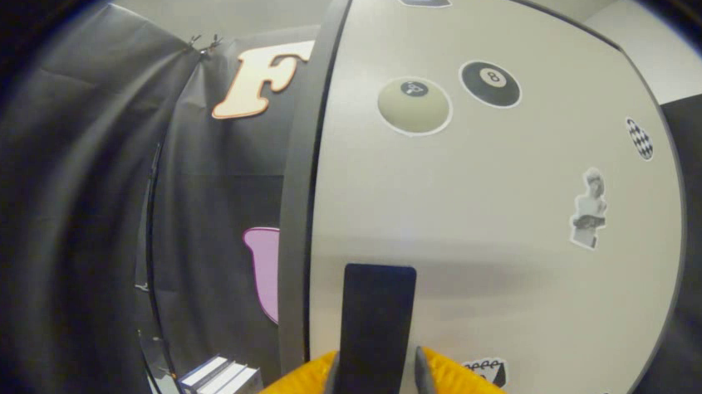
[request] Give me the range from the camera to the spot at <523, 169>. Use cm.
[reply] 13.9
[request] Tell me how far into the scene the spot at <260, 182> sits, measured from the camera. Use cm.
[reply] 58.3
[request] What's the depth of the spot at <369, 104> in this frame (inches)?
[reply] 5.9
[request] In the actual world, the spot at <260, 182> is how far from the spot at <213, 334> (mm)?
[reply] 442
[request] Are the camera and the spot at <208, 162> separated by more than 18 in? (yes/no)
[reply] yes
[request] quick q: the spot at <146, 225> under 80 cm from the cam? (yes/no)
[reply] yes
